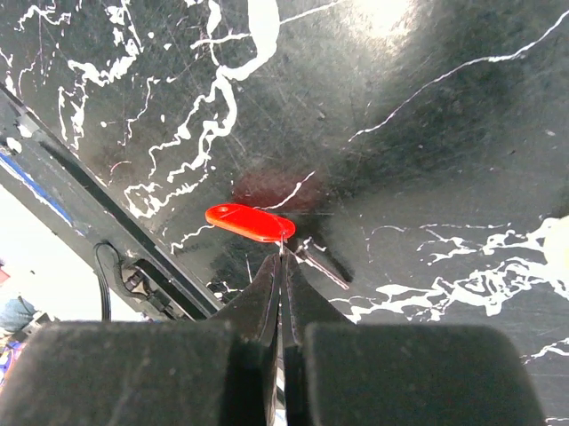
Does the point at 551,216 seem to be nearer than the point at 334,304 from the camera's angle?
Yes

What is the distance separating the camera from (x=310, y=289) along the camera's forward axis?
4.01 inches

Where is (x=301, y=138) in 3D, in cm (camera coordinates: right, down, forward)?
(0.7, -3.1, 13.8)

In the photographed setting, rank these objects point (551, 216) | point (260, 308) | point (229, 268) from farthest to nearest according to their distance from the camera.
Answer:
point (229, 268), point (551, 216), point (260, 308)

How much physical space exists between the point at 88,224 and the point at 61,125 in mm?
108

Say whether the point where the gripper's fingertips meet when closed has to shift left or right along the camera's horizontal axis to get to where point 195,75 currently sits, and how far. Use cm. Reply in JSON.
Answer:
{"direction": "left", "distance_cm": 3.5}

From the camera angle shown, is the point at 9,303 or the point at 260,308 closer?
the point at 260,308

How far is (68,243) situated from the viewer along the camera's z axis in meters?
0.34

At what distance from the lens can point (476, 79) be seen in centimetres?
9.8

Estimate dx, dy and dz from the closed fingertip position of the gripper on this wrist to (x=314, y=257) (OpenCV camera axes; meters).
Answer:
(0.017, 0.002, 0.032)

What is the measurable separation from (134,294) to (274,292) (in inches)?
11.19

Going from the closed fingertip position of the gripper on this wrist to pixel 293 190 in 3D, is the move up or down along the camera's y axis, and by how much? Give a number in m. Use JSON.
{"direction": "up", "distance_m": 0.032}

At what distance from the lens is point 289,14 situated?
110mm

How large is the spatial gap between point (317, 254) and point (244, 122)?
74 mm

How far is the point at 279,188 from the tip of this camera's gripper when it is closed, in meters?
0.04

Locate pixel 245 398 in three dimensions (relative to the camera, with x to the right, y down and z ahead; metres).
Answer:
(-0.005, 0.025, 0.048)

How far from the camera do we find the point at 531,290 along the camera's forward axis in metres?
0.13

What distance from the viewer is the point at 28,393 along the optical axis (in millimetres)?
29

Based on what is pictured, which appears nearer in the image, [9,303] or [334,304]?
[334,304]

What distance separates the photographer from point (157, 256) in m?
0.29

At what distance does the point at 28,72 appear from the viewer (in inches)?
7.71

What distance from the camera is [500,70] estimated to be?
0.308 ft

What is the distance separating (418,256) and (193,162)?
116mm

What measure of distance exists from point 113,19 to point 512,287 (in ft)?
0.64

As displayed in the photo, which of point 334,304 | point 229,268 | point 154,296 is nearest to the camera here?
point 334,304

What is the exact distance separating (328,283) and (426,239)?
0.07 m

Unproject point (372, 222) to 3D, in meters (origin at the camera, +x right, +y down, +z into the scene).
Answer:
(0.037, 0.002, 0.148)
